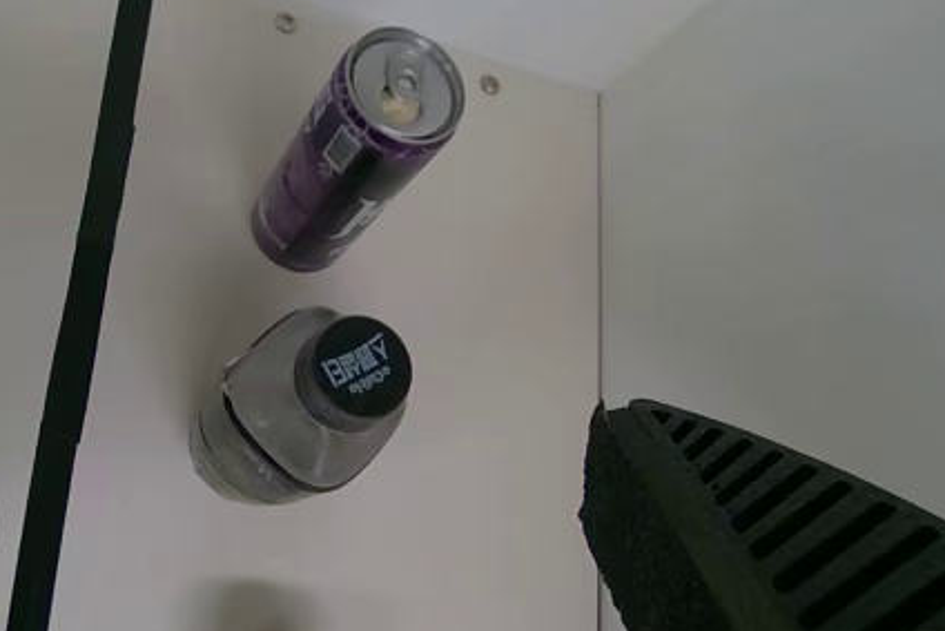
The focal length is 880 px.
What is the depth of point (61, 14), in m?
0.482
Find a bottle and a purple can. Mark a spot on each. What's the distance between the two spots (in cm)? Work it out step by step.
Bottle: pixel (310, 402), depth ≈ 31.0 cm
Purple can: pixel (384, 117), depth ≈ 36.0 cm
Gap across the image ≈ 11.9 cm
Depth gap = 36.0 − 31.0 = 5.0 cm
Distance = √(gap across the image² + depth gap²) = √(11.9² + 5.0²) = 12.9 cm
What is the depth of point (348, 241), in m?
0.461
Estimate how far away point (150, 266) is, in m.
0.464
